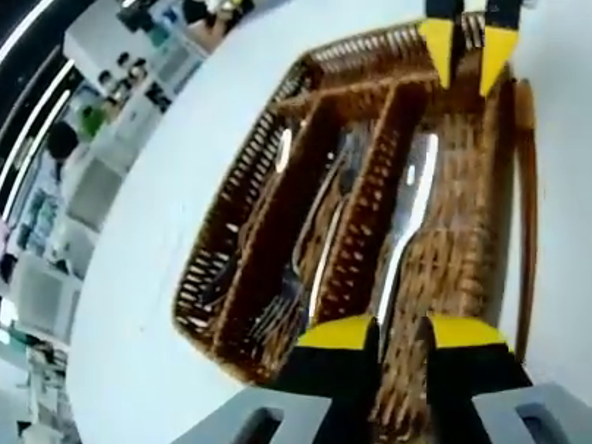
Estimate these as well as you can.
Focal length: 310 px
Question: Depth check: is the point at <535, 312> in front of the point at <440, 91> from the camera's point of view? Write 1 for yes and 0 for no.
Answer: 1

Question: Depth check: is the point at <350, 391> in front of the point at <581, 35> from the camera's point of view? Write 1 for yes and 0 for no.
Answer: 1

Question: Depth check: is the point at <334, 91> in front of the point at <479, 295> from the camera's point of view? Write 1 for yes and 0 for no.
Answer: 0

